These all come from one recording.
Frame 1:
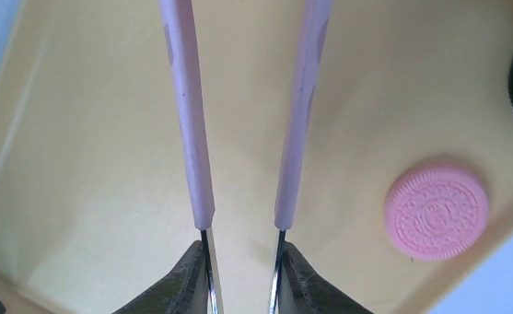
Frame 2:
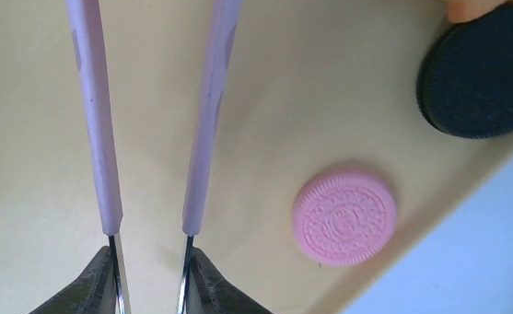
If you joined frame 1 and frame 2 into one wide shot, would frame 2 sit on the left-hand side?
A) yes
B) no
B) no
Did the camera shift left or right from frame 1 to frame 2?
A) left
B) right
B) right
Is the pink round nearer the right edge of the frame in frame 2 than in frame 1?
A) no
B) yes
A) no
